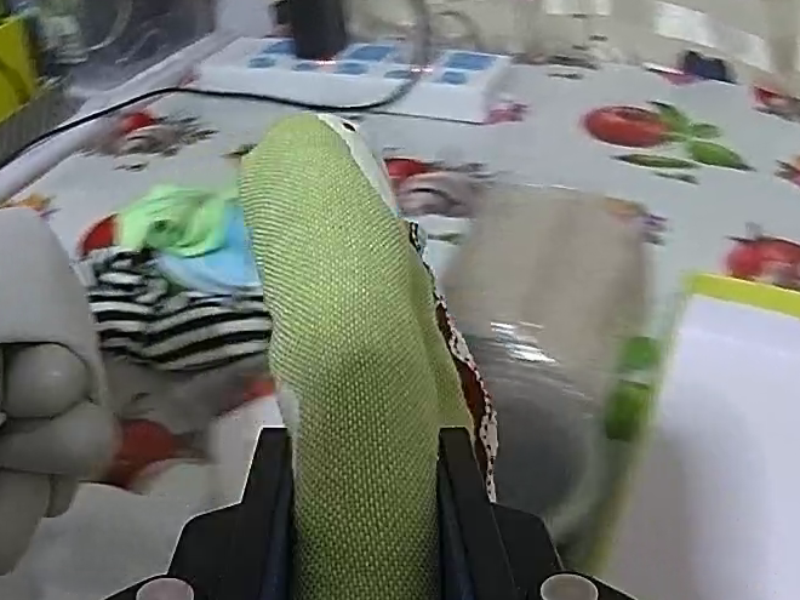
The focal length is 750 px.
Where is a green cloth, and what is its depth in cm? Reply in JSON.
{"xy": [370, 389], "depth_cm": 10.6}
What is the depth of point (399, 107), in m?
0.547
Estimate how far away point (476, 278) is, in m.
0.285
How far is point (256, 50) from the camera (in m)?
0.630
